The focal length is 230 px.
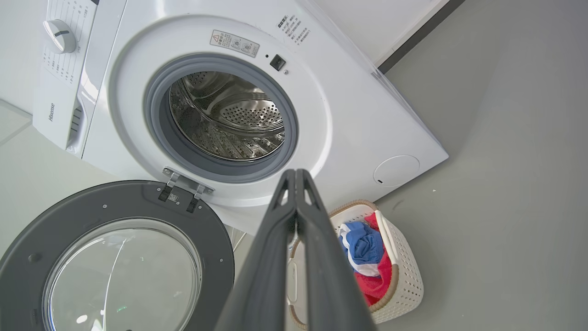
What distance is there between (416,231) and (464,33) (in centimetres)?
68.4

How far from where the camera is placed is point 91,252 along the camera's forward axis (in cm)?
46.0

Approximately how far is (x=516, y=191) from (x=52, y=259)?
934mm

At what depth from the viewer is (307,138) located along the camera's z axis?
0.528 m

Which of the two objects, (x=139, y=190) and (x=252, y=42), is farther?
(x=139, y=190)

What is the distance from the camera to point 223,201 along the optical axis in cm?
67.8

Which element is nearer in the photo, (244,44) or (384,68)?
(244,44)

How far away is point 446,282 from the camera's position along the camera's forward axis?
1.494 ft

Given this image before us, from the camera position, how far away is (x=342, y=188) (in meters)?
0.618

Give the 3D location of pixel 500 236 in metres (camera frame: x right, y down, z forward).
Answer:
(0.402, 0.139, 0.421)

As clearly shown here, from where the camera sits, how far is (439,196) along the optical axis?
1.813 feet

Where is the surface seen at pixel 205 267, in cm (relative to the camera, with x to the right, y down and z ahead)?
(-21.9, 26.3, 57.6)

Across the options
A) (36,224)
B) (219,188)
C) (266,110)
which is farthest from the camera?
(266,110)

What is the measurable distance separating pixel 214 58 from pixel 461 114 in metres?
0.642

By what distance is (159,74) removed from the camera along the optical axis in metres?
0.431

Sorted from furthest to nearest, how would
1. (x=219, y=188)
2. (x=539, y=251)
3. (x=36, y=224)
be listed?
(x=219, y=188), (x=36, y=224), (x=539, y=251)

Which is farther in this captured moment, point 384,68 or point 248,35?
point 384,68

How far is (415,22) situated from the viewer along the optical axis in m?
0.858

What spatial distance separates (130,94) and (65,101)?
0.508 ft

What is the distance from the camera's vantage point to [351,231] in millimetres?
513

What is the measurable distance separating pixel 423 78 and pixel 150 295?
3.372 feet

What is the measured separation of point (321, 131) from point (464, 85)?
19.06 inches

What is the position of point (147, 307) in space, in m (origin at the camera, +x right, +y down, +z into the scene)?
(-0.320, 0.320, 0.493)
